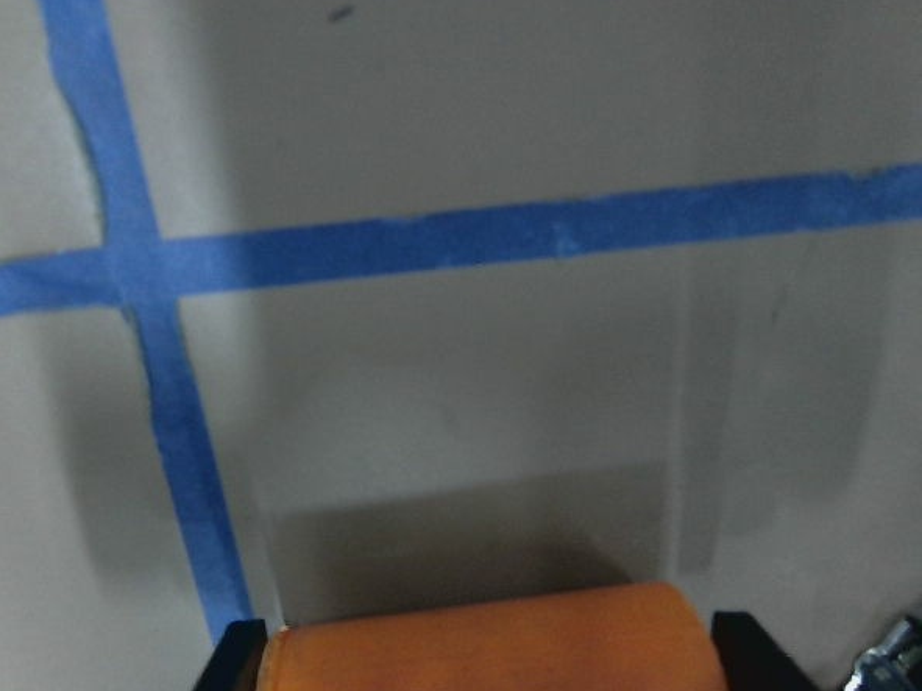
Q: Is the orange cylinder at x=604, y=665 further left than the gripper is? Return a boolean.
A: False
